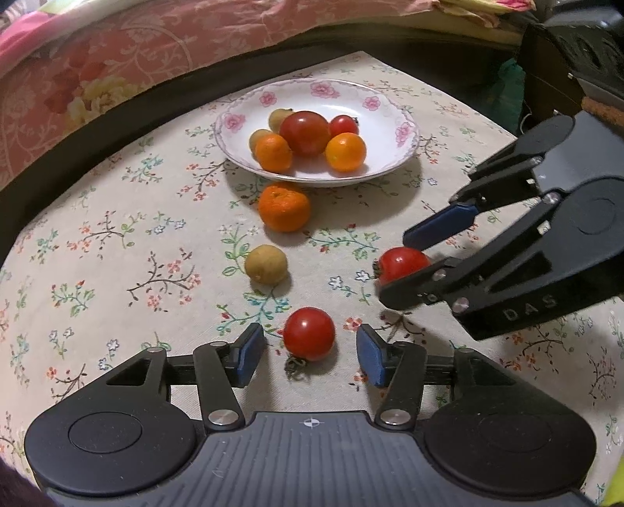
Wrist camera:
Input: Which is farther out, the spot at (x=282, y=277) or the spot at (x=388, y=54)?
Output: The spot at (x=388, y=54).
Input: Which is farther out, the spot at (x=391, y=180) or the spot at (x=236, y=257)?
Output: The spot at (x=391, y=180).
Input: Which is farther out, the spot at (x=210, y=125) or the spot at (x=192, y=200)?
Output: The spot at (x=210, y=125).
